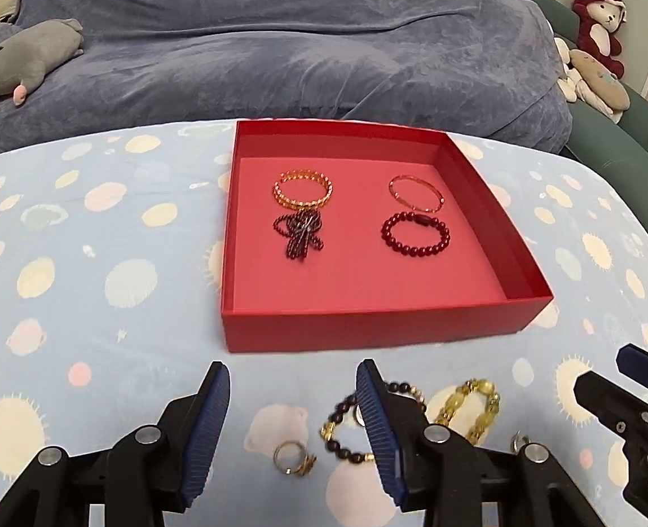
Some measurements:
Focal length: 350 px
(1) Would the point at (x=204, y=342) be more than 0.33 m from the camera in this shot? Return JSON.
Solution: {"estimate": false}
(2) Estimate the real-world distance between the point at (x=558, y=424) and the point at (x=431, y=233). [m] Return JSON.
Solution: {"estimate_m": 0.211}
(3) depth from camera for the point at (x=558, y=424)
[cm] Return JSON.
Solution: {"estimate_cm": 21.1}
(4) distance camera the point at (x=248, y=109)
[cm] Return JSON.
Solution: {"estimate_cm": 77.8}
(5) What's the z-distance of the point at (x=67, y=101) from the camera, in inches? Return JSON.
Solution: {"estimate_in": 25.3}
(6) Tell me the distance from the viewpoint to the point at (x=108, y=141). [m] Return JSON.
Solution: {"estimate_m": 0.379}
